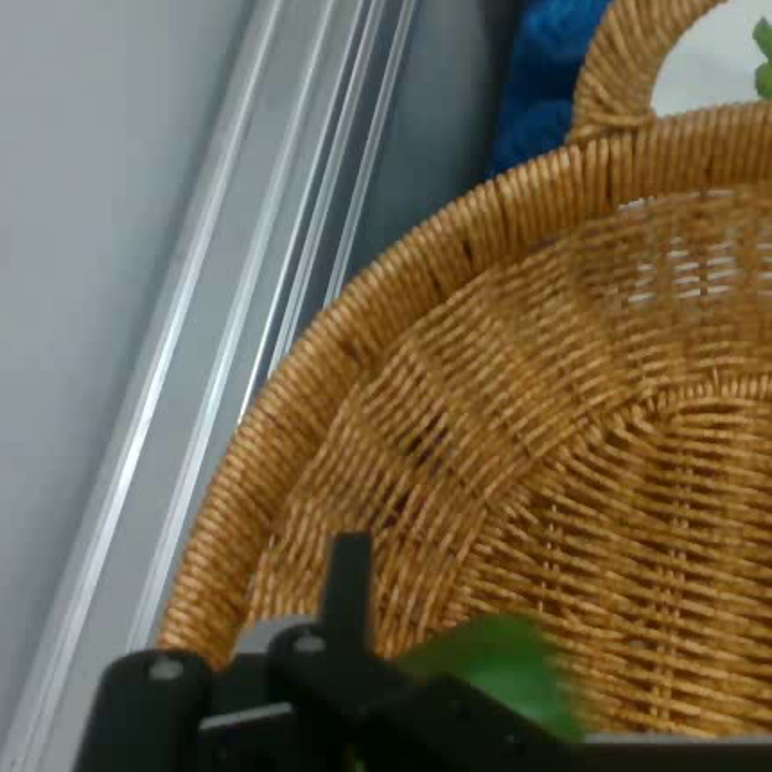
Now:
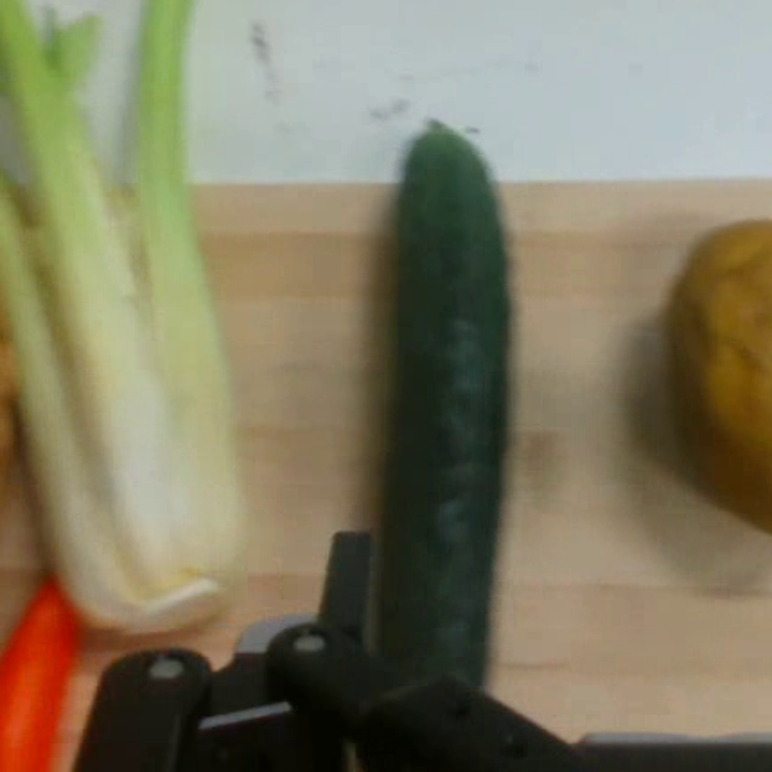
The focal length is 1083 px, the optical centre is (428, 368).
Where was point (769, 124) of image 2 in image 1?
out of view
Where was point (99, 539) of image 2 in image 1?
out of view
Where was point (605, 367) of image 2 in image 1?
out of view
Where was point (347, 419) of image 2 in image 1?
out of view
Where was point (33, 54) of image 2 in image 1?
out of view
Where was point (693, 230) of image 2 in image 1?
out of view
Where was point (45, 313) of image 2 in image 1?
out of view
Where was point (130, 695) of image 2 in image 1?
on the gripper
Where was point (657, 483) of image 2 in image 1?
out of view
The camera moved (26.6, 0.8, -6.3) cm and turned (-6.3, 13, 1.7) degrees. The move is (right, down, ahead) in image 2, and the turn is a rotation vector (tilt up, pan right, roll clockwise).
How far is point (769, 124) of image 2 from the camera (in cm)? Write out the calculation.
In image 1: out of view, so can't triangulate
Depth by eye ~ 39.6 cm
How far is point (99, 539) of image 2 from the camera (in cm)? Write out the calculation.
In image 1: out of view, so can't triangulate
Depth by eye ~ 30.6 cm
